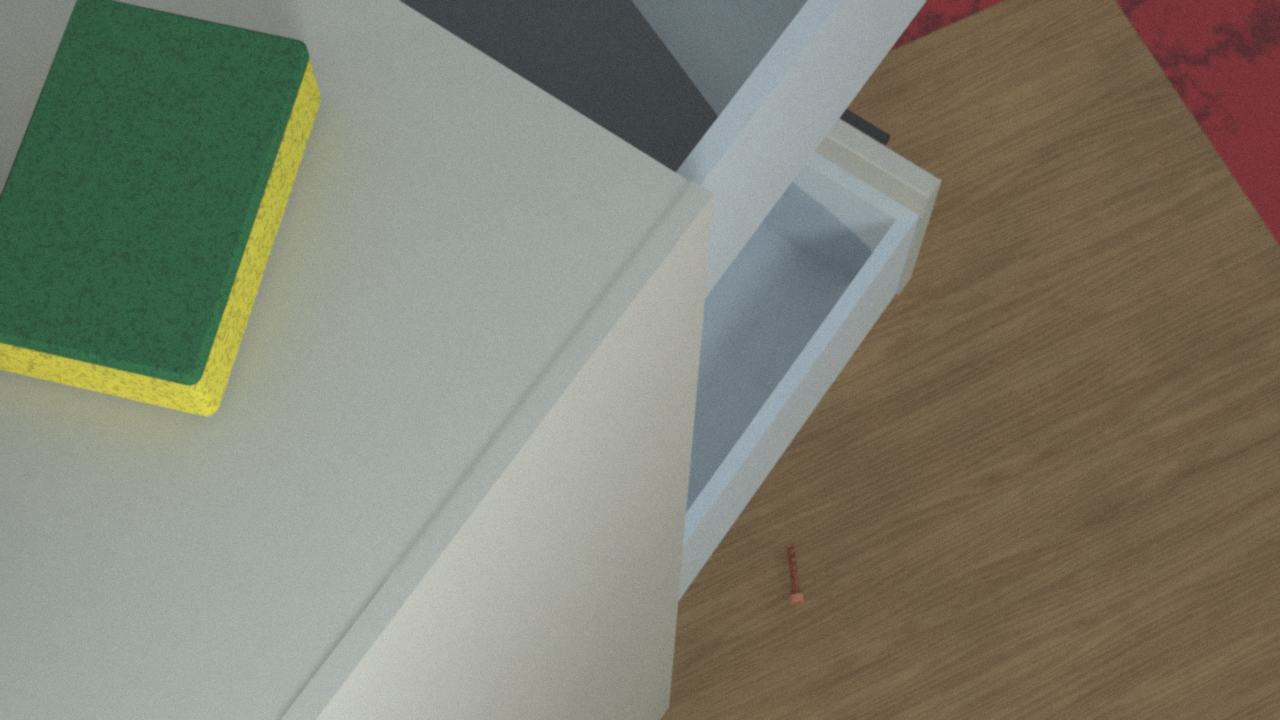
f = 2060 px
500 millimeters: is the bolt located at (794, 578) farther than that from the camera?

yes

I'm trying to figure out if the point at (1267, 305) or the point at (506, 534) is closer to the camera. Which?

the point at (506, 534)

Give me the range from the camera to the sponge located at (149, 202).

about 514 millimeters

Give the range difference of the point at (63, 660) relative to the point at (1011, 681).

about -661 millimeters

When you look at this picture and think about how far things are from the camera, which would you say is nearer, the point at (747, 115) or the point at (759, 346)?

the point at (747, 115)

